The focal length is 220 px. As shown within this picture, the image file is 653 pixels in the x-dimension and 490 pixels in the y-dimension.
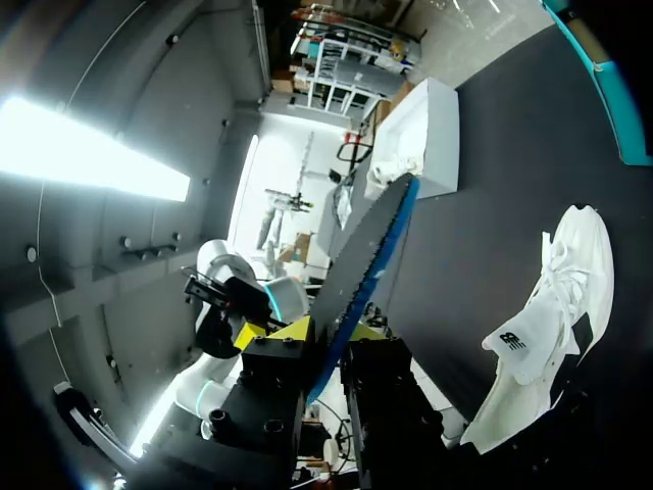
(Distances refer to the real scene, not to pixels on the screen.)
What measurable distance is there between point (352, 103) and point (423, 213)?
5.133m

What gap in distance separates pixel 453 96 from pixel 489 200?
0.305m

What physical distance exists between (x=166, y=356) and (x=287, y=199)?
4.166 meters

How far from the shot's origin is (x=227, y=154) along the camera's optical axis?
4373 mm

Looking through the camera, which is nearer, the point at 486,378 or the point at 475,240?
the point at 486,378

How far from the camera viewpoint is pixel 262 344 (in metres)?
0.078

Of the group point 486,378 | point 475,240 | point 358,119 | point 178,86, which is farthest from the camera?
point 358,119

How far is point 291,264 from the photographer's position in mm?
4583

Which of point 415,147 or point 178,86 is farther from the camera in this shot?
point 178,86

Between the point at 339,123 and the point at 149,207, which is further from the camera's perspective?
the point at 339,123

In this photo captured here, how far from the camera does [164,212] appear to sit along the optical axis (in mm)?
2831

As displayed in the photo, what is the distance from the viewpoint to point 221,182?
4.412 meters

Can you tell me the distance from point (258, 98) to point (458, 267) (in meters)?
5.610

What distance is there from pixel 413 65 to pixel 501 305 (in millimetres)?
3537

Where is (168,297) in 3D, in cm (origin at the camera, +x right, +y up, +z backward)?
(-307.4, -109.6, -324.8)

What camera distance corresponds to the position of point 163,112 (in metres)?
2.032

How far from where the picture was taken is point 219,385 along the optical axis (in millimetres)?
406

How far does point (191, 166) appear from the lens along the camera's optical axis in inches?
131.48

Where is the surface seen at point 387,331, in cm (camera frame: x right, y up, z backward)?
(55.1, -84.2, -184.0)

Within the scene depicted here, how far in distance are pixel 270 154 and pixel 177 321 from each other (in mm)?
4316

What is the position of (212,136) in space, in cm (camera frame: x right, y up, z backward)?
(-247.5, 224.5, -378.0)

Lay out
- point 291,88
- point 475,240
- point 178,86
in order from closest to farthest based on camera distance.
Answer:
1. point 475,240
2. point 178,86
3. point 291,88

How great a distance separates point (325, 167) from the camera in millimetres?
4845
